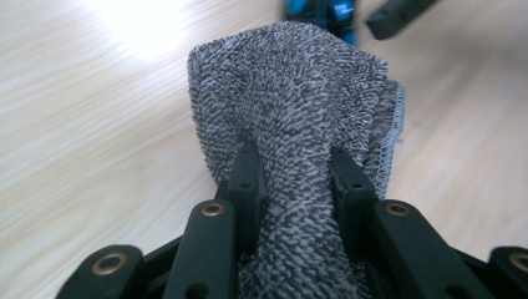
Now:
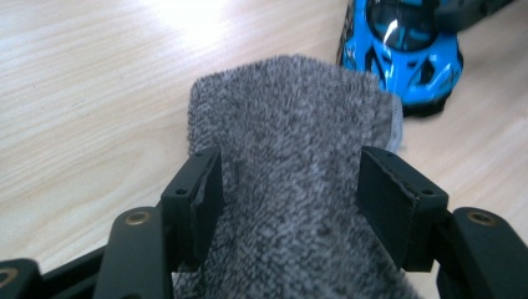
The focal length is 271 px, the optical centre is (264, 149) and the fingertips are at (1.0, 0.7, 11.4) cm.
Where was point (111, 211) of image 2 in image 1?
[78, 253]
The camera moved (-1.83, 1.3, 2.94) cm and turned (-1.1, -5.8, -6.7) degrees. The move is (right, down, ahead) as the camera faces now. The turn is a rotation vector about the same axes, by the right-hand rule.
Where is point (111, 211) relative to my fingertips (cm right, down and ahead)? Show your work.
Same point in image 1: (78, 253)
Lens distortion: small
Corrected for the turn = (78, 253) rotated by (1.1, 5.8, 6.7) degrees = (107, 222)
Shift in y = 222 − 211 = 11 px
Pixels from centre = 222 − 149 = 73 px
Depth = (focal length × move down − pixels from centre × move ahead) / shift = (271 × 1.3 − 73 × 2.94) / 11 = (352.3 − 214.62) / 11 = 137.68 / 11 = 12.5 cm
Right of the camera = (x − centre x) × depth / focal length = (111 − 264) × 12.5 / 271 = -7.1 cm
Down from the camera = (y − centre y) × depth / focal length = (211 − 149) × 12.5 / 271 = 2.9 cm
From the fingertips = (right, down, depth) − fingertips = (-7.1, 2.9, 12.5) − (1.0, 0.7, 11.4) = (-8.1, 2.2, 1.1) cm
If I closed now, would that point be between the fingertips? no
